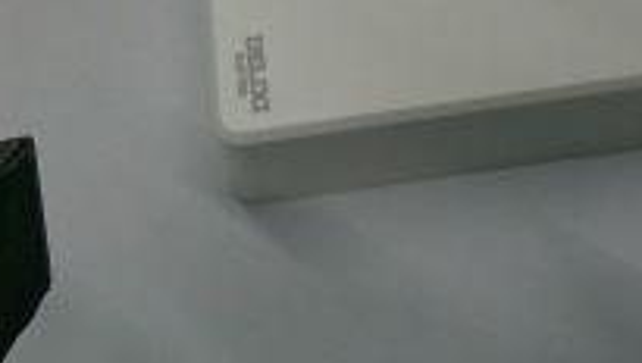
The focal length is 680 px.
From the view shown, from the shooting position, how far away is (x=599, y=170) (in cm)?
12.7

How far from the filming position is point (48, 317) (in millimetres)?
121

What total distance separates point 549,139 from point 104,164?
3.30 inches

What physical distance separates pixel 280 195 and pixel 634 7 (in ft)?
0.226

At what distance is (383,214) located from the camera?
0.414 ft

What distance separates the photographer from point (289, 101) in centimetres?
10.8

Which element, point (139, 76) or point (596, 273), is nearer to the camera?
point (596, 273)

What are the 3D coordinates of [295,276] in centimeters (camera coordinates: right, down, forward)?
(-0.4, 1.7, 12.2)

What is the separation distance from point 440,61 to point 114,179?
6.6 cm

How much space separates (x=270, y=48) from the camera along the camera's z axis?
0.113 meters

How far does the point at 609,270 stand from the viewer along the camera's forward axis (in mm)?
120

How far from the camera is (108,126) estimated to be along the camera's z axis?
0.137 m

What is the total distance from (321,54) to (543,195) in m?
0.049

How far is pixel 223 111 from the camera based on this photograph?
108mm

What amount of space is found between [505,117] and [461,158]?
1.3 centimetres

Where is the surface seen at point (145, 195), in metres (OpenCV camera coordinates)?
(-0.034, 0.002, 0.130)

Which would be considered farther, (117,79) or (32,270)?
(117,79)

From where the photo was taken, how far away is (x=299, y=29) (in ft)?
0.374

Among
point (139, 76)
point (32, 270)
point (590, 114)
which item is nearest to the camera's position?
point (32, 270)

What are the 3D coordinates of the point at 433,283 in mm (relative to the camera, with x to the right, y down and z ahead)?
(19, 17, 120)

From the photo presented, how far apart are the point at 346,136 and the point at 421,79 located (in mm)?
15

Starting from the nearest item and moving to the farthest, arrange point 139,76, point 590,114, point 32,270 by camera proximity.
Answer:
point 32,270 < point 590,114 < point 139,76
